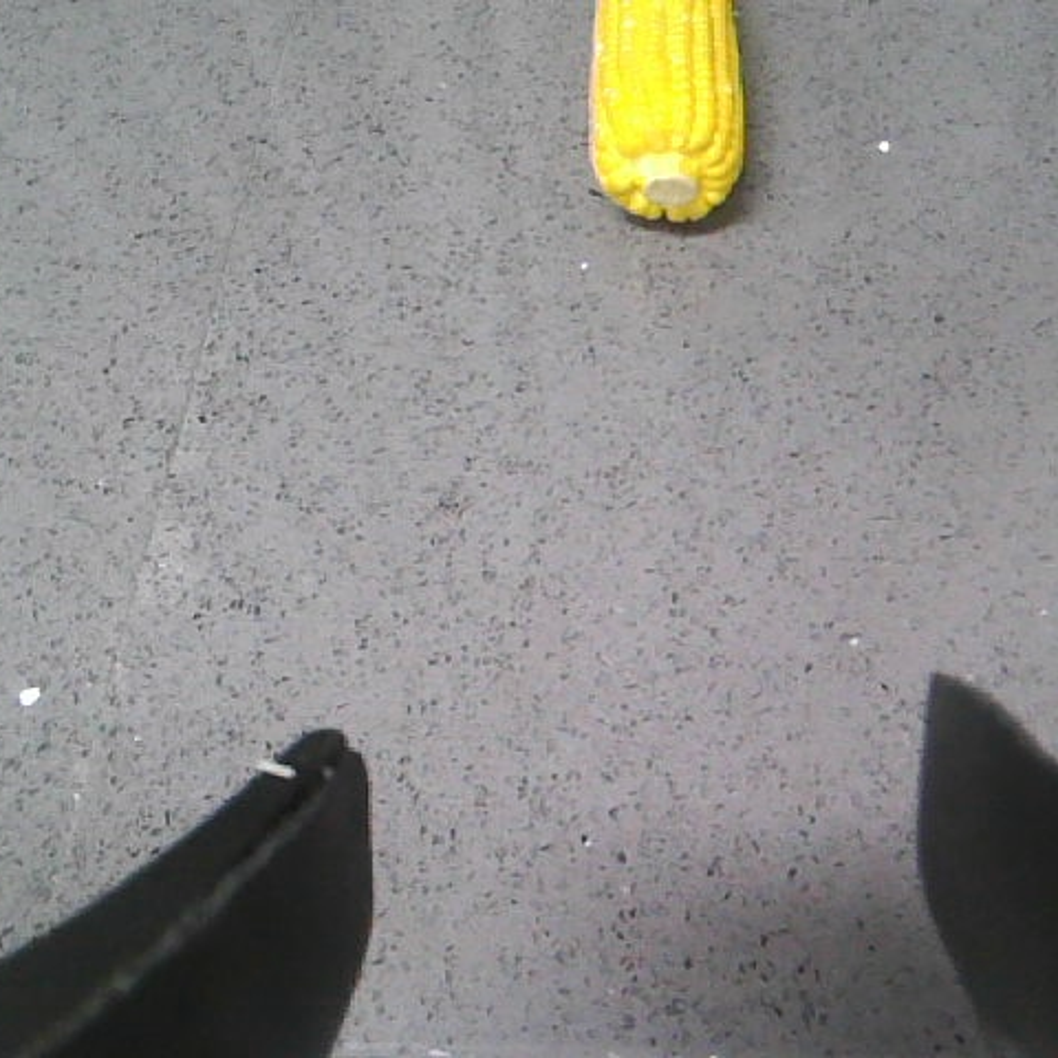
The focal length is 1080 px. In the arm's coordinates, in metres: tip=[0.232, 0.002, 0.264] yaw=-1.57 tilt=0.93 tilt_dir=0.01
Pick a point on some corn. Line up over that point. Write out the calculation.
Corn: at (664, 93)
Going straight down, the gripper lands at: (673, 1017)
Error right in the image ≈ 0.007 m
Error up in the image ≈ 0.261 m
Image right, in the arm's axes = (cos(yaw), sin(yaw)) = (cos(-1.57), sin(-1.57)) = (0.001, -1.000)
Image up, in the arm's axes = (-sin(yaw), cos(yaw)) = (1.000, 0.001)
Move = error right · image right + error up · image up = 0.007 · (0.001, -1.000) + 0.261 · (1.000, 0.001) = (0.261, -0.007) m
Goal = tip + move = (0.232, 0.002) + (0.261, -0.007) = (0.493, -0.005) m
Length of the move = √(0.261² + (-0.007)²) = 0.261 m
Lined up to begin with (within 0.02 m)? 0.261 ≥ 0.02, so no
